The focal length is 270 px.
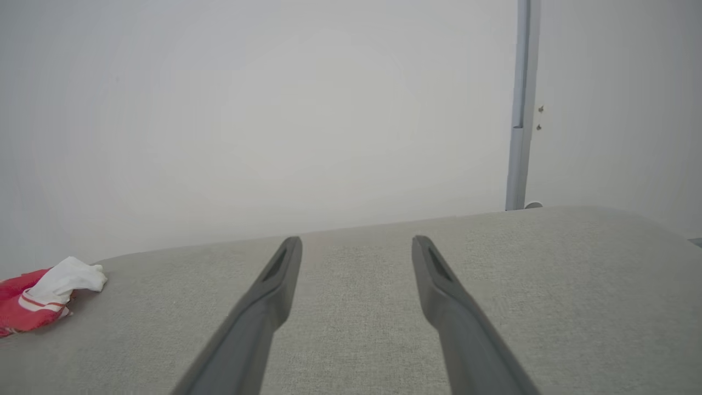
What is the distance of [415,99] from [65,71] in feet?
2.45

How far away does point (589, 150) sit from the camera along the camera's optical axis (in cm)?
57.6

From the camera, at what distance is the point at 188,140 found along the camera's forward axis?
0.59 metres

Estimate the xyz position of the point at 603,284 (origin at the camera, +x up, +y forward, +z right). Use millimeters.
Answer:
(-92, 269, 263)

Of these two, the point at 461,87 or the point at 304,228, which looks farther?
the point at 304,228

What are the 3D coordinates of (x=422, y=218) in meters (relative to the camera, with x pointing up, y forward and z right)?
(-0.053, 0.633, 0.172)

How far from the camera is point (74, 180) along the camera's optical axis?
661 mm

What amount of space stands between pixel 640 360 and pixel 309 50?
1.942ft

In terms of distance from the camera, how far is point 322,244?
429mm

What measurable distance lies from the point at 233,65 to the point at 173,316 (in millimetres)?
451

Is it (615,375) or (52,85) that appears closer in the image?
(615,375)

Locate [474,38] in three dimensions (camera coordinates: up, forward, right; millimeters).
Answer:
(282, 477, 224)

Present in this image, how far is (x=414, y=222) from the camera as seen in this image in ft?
1.48

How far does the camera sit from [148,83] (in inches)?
21.67

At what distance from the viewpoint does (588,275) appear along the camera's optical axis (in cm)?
28.4

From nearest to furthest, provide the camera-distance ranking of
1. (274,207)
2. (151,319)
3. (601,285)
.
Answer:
(601,285)
(151,319)
(274,207)

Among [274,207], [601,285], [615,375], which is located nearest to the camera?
[615,375]

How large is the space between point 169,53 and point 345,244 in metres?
0.51

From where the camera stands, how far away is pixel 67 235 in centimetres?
73.7

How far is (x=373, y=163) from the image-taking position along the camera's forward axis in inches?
23.15

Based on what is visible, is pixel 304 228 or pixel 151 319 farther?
pixel 304 228

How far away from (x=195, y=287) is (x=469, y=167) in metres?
0.55

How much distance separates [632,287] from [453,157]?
36.2 cm
